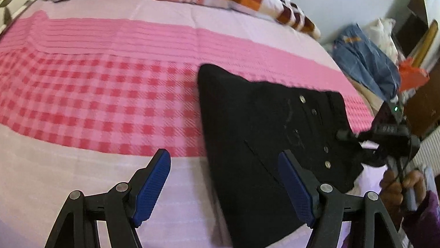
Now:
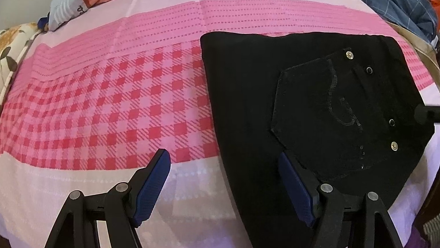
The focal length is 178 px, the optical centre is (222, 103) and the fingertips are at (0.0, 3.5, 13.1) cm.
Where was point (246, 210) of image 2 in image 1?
[226, 202]
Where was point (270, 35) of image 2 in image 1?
[248, 78]
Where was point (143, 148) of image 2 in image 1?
[136, 140]
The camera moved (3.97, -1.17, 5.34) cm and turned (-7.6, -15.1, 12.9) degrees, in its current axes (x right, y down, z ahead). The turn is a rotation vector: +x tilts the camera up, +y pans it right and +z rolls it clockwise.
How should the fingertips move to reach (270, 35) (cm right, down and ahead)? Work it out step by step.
Same point in image 1: (248, 78)
Lens distortion: too large to triangulate
Depth: about 25.5 cm
Right of the camera: about 7.4 cm
Down from the camera: about -10.5 cm
From the fingertips = (right, down, depth) - fingertips = (7.4, -10.5, 25.5) - (0.0, 3.5, 13.1) = (7.4, -14.0, 12.4) cm
Between the fingers? no
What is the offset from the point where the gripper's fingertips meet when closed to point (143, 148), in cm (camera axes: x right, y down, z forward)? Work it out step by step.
Same point in image 1: (136, 140)
Lens distortion: large, but it has little effect on this depth
With the camera's turn undone = (136, 140) rotated by (7.6, 15.1, -12.9) degrees = (196, 125)
Shift in x = 196 - 143 = 53 px
Pixels from centre = 196 - 222 = -26 px
Depth = (focal length * move right - pixels from centre * move ahead) / shift = (178 * 3.97 - (-26) * 5.34) / 53 = (706.66 - (-138.84)) / 53 = 845.5 / 53 = 16.0 cm
Right of the camera: about -7.9 cm
Down from the camera: about 4.6 cm
From the fingertips = (right, down, depth) - fingertips = (-7.9, 4.6, 16.0) - (0.0, 3.5, 13.1) = (-7.9, 1.1, 2.9) cm
Between the fingers? no
